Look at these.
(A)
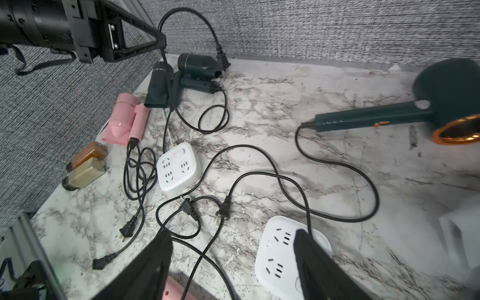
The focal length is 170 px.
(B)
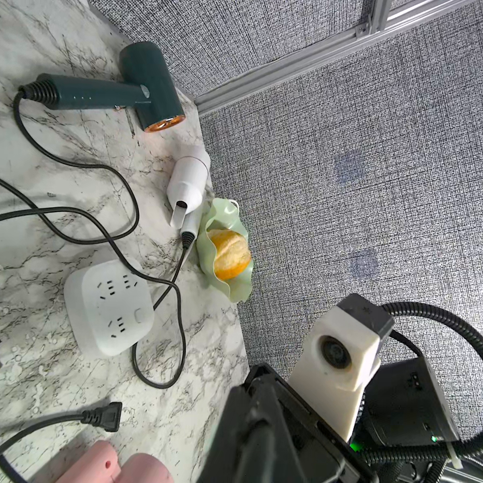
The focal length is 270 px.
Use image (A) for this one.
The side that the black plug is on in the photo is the left.
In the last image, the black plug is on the left.
